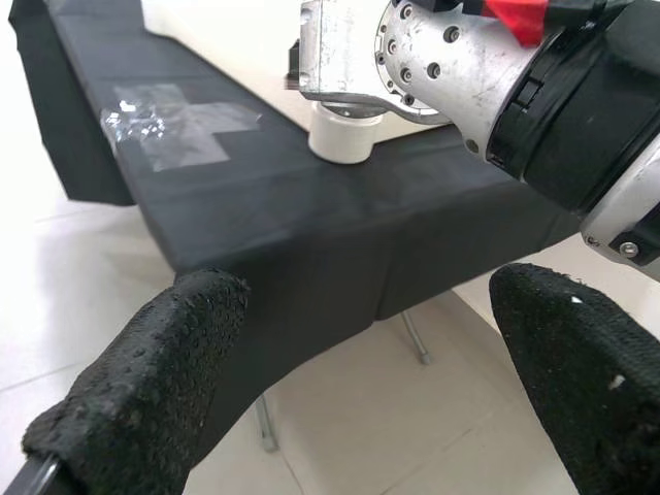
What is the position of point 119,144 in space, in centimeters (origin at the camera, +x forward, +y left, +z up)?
(33.7, 17.3, 8.4)

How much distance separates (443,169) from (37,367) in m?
0.898

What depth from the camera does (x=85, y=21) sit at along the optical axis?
0.565 metres

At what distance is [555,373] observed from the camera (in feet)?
0.248

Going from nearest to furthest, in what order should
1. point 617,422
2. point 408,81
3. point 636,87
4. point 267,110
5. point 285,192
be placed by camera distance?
1. point 617,422
2. point 636,87
3. point 408,81
4. point 285,192
5. point 267,110

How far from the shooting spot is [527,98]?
5.42 inches

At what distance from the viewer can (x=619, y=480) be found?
0.062 metres

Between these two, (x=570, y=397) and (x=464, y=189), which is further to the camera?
(x=464, y=189)

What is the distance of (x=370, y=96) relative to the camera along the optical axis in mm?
204

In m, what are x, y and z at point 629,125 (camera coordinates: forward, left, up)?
(0.116, -0.083, 0.035)

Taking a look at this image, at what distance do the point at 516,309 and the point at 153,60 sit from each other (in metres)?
0.528

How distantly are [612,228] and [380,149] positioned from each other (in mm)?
282

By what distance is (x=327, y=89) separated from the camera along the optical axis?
0.212m

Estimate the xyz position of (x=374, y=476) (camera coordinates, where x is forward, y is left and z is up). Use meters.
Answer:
(0.829, -0.084, -0.453)

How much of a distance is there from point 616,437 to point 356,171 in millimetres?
308

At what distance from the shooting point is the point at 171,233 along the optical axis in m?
0.265

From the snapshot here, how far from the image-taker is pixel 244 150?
1.169 feet

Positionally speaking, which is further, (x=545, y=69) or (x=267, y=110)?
(x=267, y=110)

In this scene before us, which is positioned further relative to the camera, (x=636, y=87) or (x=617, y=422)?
(x=636, y=87)

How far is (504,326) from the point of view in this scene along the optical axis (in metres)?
0.096

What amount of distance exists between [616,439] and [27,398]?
1.009 meters

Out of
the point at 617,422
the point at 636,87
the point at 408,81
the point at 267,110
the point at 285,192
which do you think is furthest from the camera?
the point at 267,110

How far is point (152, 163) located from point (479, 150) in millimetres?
253
